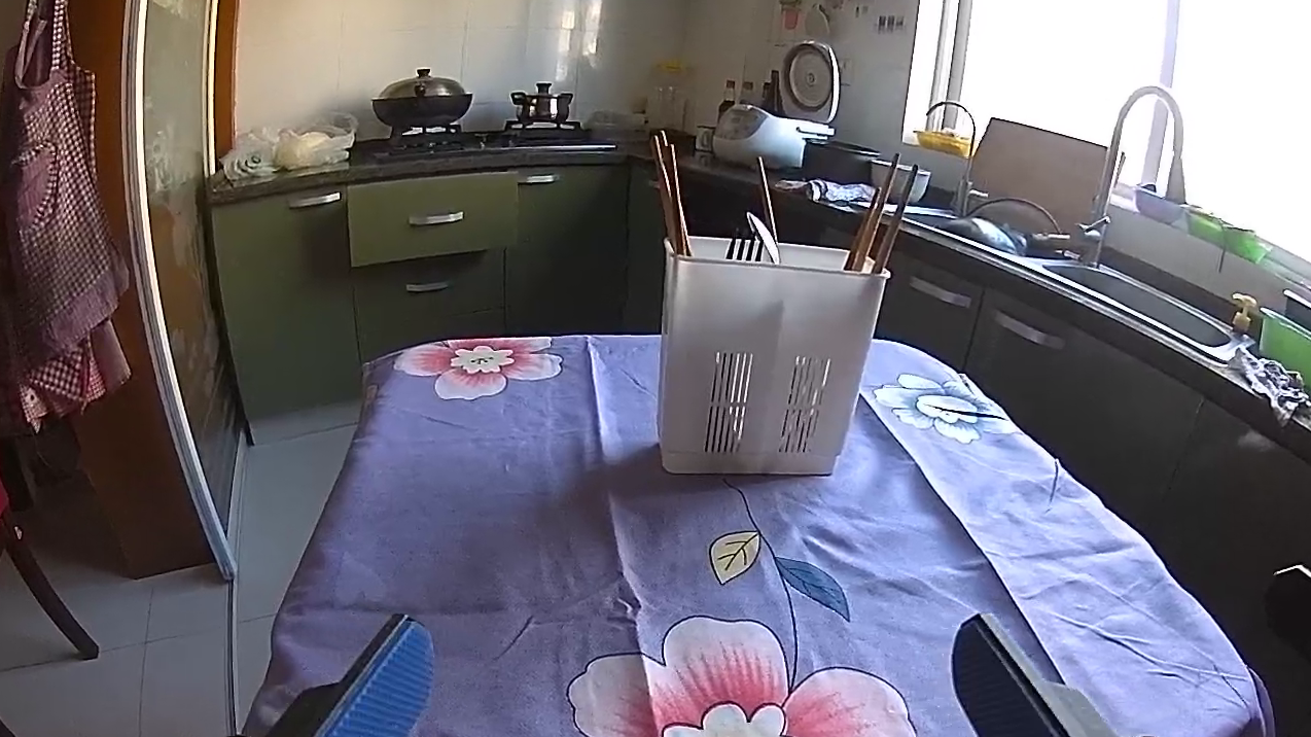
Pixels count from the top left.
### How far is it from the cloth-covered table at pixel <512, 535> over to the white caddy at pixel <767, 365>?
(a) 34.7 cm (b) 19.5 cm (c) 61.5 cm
b

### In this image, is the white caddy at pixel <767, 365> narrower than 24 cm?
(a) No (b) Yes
b

